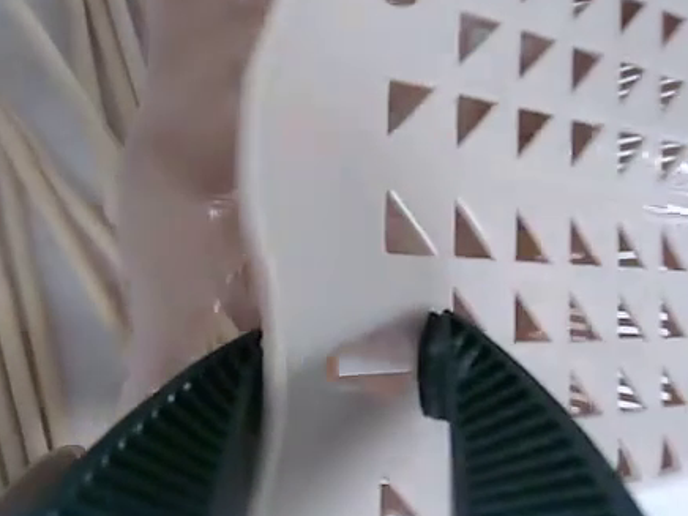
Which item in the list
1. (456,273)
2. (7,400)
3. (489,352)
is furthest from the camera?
(7,400)

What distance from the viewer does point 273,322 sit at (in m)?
0.121

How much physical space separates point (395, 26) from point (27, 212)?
11.4 centimetres

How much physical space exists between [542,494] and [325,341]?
0.049 m

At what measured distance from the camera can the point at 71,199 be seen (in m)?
0.194

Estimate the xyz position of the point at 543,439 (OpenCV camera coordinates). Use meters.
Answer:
(0.027, 0.024, 0.097)

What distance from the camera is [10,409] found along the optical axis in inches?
7.58

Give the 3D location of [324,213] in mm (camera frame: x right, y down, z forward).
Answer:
(-4, -8, 127)

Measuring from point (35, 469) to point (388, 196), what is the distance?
4.81 inches

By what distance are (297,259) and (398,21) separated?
5.2 centimetres

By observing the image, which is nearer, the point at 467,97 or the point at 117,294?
the point at 467,97

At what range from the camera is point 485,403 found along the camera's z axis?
0.343ft

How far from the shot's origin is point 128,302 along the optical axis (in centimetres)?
19.2

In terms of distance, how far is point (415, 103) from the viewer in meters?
0.139

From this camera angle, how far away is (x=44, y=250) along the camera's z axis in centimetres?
19.3

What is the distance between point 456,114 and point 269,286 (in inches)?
2.18

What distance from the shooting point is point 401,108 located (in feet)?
0.449

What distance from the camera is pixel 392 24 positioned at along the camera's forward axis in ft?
0.445

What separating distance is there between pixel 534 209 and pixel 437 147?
0.031m

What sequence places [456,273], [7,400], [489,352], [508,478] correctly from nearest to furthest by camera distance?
[508,478]
[489,352]
[456,273]
[7,400]

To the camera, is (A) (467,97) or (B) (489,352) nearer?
(B) (489,352)

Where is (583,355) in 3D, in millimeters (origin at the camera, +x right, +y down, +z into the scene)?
(56, 23, 167)

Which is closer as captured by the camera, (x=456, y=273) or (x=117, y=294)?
(x=456, y=273)
